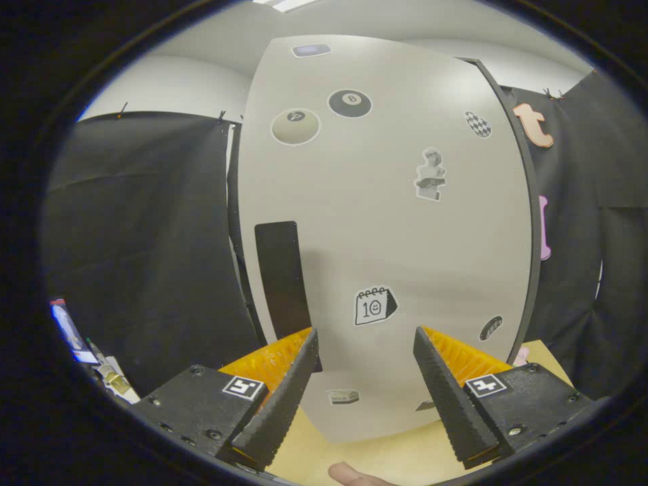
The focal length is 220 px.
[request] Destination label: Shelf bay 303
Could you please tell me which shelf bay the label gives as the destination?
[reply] Shelf bay 303
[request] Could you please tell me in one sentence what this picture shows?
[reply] A wide-angle view past two gripper jaws shows a pale upright panel decorated with stickers, with dark cloth hanging on both sides.
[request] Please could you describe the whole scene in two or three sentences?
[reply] A large pale panel with various stickers on it stands in front of a gripper with black and orange jaws. Dark cloth hangs on either side, with pale walls and a ceiling light above. A light wood-coloured surface and a fingertip can be seen at the bottom.
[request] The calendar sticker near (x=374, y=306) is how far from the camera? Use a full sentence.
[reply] As far as I can tell, the calendar sticker near (x=374, y=306) is 200 mm from the camera.
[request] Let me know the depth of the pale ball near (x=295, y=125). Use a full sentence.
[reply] The camera is separated from the pale ball near (x=295, y=125) by 182 mm.
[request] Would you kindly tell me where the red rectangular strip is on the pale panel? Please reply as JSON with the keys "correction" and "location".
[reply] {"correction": "The rectangular strip is black, not red.", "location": "on the lower left part of the panel"}
